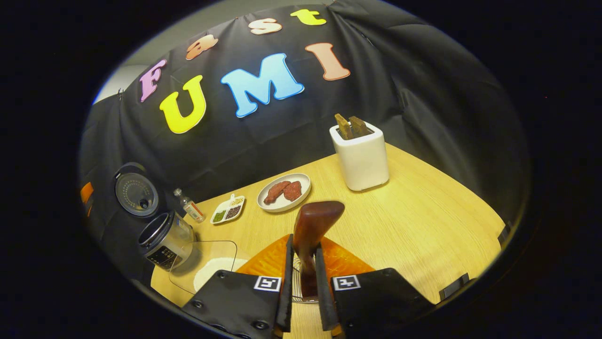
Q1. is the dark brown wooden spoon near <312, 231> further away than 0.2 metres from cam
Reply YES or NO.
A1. NO

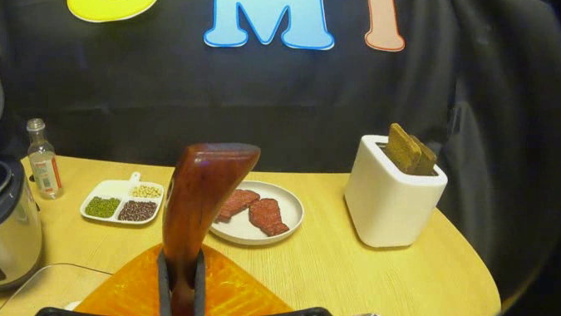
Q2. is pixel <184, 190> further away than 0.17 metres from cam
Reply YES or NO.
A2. NO

